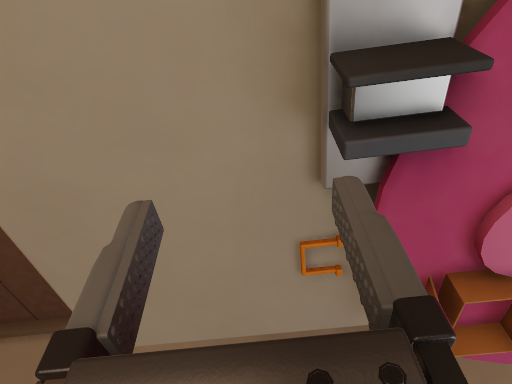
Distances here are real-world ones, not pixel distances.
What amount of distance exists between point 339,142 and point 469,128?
108 mm

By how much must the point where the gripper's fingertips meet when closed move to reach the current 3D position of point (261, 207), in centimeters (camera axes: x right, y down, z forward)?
(1.2, 1.6, 30.9)

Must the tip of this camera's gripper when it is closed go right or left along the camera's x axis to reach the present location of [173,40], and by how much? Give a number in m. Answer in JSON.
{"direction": "left", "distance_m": 0.072}

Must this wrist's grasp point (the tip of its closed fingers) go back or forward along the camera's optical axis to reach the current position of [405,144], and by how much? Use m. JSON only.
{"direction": "forward", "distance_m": 0.156}

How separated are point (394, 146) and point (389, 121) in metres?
0.029

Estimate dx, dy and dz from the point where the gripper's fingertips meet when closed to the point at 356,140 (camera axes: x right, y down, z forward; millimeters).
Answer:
(92, -50, 154)

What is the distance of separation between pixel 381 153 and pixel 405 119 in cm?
4.3

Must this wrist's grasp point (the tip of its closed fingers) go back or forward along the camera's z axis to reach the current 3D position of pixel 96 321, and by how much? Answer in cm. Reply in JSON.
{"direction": "back", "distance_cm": 4.4}

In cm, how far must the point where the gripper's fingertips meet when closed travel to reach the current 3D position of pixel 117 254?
4.9

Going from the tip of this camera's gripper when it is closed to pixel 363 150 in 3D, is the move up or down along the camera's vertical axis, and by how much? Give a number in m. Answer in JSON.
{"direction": "up", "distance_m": 0.041}

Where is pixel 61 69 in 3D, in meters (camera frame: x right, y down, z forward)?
(-0.189, -0.119, 0.320)

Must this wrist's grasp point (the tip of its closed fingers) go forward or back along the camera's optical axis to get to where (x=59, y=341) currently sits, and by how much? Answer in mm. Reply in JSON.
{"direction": "back", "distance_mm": 50}

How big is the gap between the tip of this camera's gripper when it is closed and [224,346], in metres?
0.069

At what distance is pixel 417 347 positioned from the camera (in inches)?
2.85

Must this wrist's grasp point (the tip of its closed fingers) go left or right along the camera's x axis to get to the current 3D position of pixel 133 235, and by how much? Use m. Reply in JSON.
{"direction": "left", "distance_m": 0.037}

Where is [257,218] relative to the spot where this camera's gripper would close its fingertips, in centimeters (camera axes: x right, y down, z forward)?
(0.7, 3.1, 32.1)

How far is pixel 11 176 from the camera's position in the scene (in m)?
0.395

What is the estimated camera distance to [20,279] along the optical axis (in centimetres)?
172.9

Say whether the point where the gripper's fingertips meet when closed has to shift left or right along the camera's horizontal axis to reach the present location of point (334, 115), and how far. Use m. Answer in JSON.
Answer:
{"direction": "right", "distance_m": 0.082}

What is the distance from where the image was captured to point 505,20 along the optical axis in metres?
0.269
